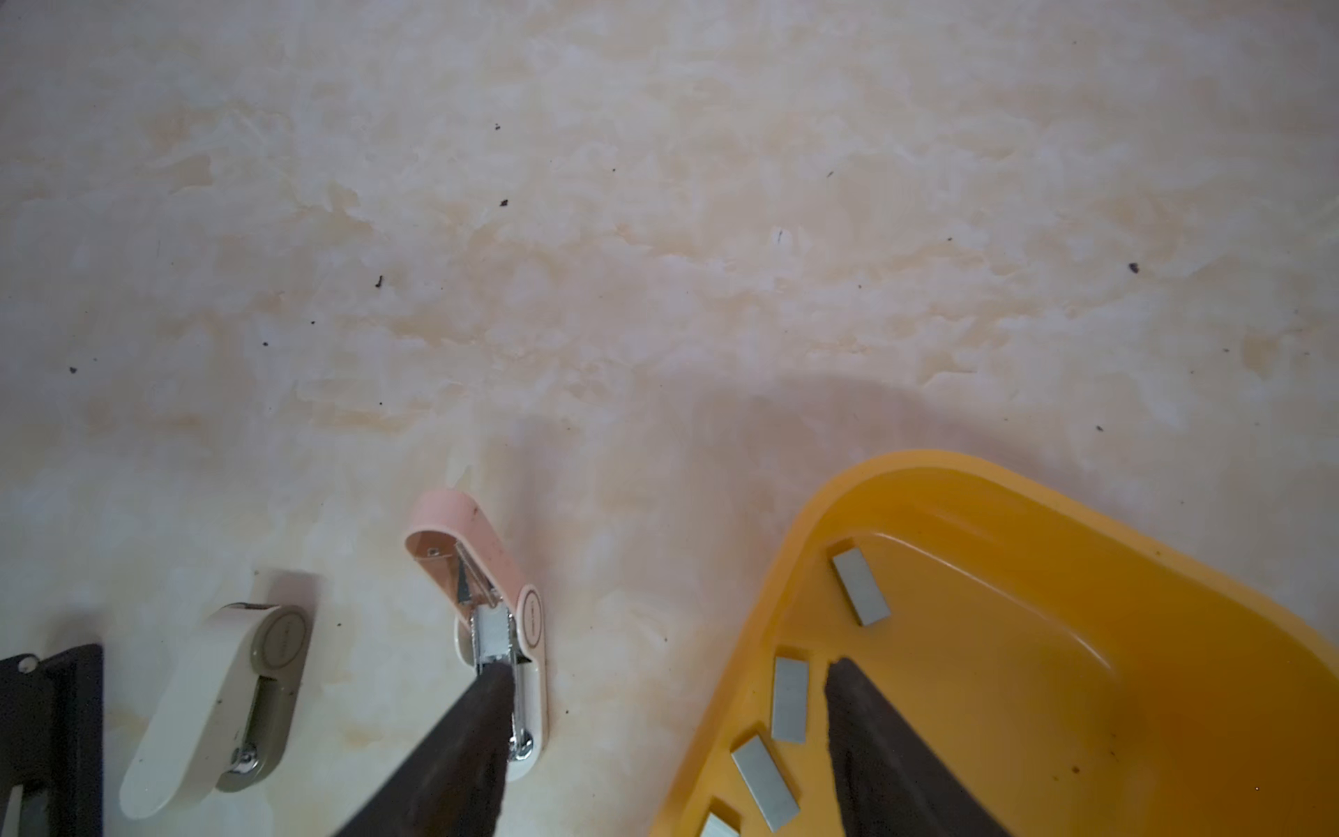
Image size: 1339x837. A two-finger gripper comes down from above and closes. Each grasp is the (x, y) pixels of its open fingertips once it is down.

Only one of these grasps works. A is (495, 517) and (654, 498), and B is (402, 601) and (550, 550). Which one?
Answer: B

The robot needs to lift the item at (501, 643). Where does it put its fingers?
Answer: [[414, 594], [534, 573]]

